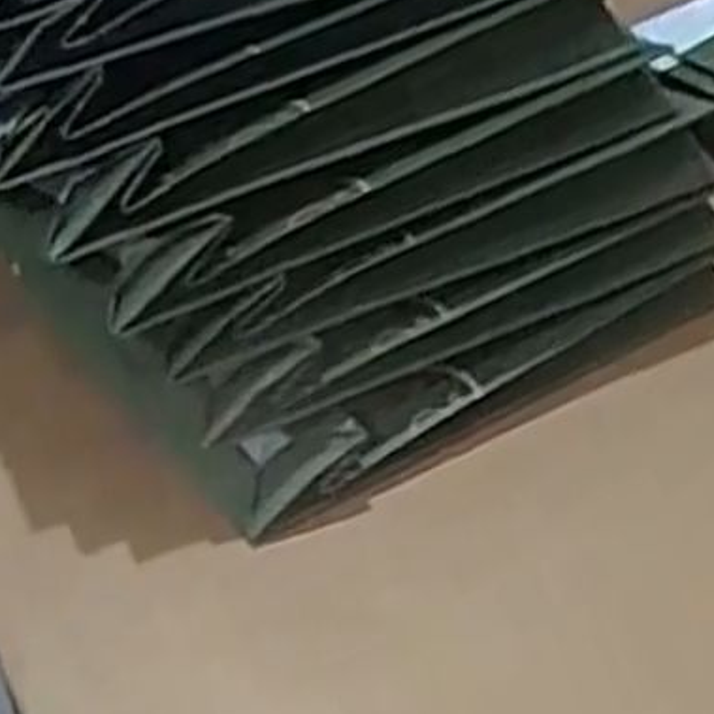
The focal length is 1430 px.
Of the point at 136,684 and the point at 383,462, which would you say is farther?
the point at 383,462

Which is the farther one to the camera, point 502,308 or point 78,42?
point 502,308

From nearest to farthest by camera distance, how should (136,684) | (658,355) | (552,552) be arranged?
(136,684) → (552,552) → (658,355)

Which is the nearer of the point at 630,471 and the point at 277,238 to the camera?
the point at 277,238

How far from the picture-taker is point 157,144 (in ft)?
1.678

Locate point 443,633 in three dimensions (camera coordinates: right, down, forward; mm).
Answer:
(31, 101, 535)

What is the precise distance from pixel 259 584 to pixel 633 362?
197 mm

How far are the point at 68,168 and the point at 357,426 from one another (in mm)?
149

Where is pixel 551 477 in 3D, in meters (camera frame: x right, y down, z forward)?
(0.077, 0.048, 0.583)

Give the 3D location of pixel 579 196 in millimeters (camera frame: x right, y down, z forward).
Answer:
(90, -65, 584)

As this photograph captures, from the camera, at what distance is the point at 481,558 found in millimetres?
556

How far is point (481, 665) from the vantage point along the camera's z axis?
0.529 m

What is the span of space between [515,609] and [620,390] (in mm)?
116

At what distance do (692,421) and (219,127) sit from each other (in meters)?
0.233

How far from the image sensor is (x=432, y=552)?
1.814 ft

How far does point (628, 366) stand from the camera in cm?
62.3

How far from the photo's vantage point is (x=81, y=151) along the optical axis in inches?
19.97

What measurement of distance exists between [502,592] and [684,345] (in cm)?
15.8

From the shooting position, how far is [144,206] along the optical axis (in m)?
0.504

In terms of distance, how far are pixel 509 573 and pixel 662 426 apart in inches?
3.84

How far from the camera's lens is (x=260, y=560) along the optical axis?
1.771ft

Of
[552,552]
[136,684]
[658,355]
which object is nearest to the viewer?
[136,684]

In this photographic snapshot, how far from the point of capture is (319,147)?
53.3 centimetres
